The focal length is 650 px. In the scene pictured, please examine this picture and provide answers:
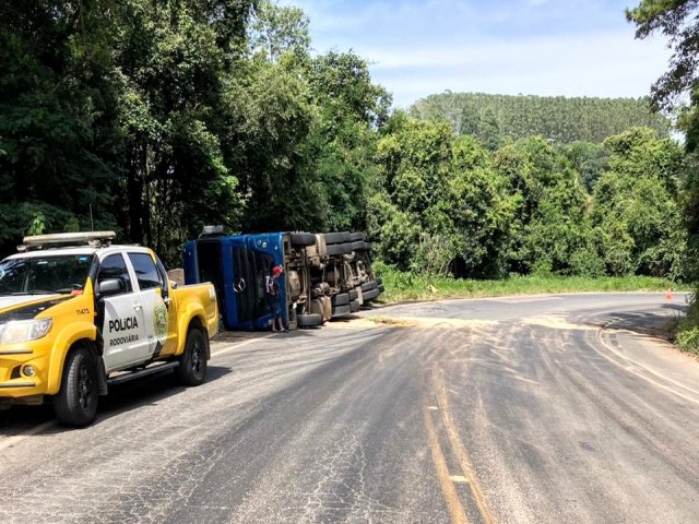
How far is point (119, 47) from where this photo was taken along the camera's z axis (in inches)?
771

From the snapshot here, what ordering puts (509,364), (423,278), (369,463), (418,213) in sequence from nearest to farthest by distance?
(369,463)
(509,364)
(423,278)
(418,213)

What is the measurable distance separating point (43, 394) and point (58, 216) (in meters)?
7.82

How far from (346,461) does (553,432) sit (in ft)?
8.68

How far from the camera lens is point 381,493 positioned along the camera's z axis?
5145mm

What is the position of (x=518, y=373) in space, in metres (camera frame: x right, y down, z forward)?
(3.01, 2.00, 11.61)

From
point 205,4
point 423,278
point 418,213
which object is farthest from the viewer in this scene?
point 418,213

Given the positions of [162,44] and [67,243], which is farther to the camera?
[162,44]

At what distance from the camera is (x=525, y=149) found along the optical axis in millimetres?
62875

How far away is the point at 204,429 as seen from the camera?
698 centimetres

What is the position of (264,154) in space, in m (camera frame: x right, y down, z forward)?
(-3.32, -4.21, 25.48)

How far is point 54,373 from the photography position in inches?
256

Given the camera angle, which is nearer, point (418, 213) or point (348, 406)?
point (348, 406)

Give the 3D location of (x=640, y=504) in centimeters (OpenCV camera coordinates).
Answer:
(231, 193, 517)

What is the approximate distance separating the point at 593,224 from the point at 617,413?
59617mm

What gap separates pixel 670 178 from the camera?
2456 inches

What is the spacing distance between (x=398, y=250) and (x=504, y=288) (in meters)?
7.19

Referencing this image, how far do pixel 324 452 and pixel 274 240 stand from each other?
1140 cm

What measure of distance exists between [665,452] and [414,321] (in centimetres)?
1477

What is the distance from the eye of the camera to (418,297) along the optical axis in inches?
1268

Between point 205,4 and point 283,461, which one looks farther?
point 205,4

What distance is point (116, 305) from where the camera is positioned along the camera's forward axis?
7.82 m

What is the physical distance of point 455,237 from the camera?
45.7 m
